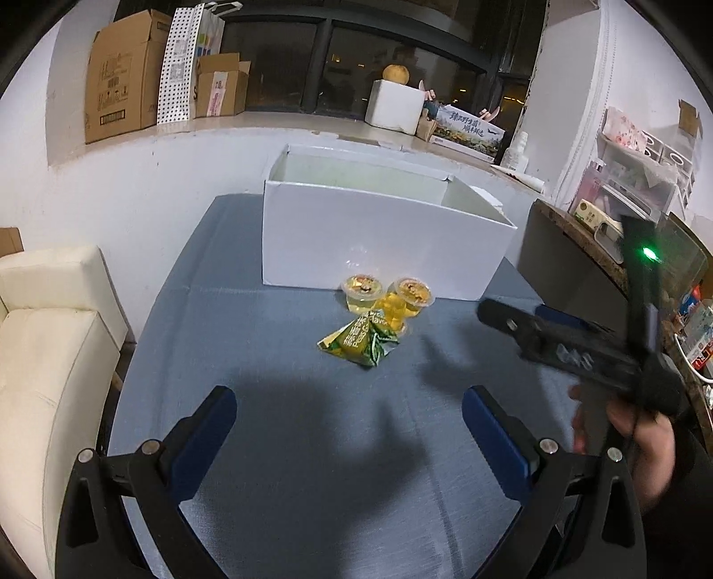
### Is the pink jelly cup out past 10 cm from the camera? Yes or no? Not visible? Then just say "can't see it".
can't see it

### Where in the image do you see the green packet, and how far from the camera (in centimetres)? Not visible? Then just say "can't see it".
column 359, row 342, 22.3 cm

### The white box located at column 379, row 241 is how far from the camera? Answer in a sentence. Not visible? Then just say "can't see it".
In this image, the depth of the white box located at column 379, row 241 is roughly 27.1 cm.

